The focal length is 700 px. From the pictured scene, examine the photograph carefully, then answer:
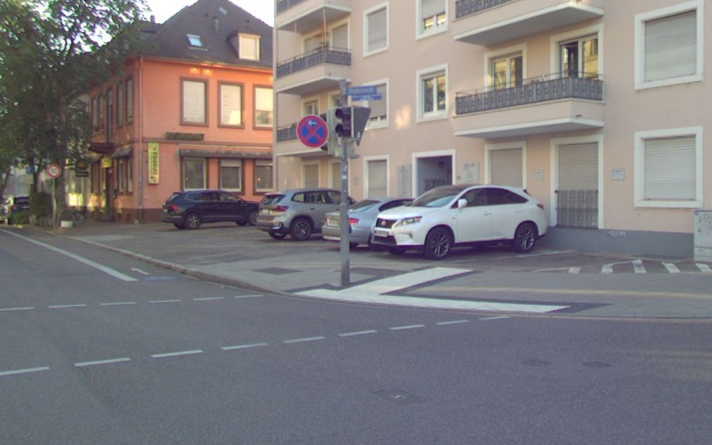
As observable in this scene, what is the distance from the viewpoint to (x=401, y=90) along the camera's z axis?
23.9 m

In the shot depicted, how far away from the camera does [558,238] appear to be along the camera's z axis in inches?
703

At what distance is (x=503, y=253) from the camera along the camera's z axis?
17055 mm

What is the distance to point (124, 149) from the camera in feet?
123

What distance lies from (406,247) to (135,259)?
8135 mm

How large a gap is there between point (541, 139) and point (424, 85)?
608 centimetres

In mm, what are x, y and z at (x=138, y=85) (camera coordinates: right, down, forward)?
(-10885, -6750, 35853)

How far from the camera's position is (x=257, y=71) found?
38.6 m

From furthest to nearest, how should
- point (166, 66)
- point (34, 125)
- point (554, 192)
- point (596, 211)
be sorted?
point (166, 66), point (34, 125), point (554, 192), point (596, 211)

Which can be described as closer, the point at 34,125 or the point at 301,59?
the point at 301,59

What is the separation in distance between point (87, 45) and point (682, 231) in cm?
2832

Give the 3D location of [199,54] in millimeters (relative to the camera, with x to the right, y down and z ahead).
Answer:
(-8348, -8803, 37974)

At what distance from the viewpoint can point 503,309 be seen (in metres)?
9.81

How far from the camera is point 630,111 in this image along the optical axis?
15.8 m

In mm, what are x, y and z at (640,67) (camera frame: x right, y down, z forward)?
(6577, -3483, 15564)

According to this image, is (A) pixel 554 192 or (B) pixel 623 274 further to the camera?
(A) pixel 554 192

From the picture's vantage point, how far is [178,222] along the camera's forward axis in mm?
30063

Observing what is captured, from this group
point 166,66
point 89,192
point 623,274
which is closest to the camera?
point 623,274

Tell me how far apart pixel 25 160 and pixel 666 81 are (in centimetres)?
3702

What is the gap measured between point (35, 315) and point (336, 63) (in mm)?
18789

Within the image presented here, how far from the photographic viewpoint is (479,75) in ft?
66.7

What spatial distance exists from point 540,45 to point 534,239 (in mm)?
5135

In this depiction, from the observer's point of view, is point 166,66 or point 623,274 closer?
point 623,274
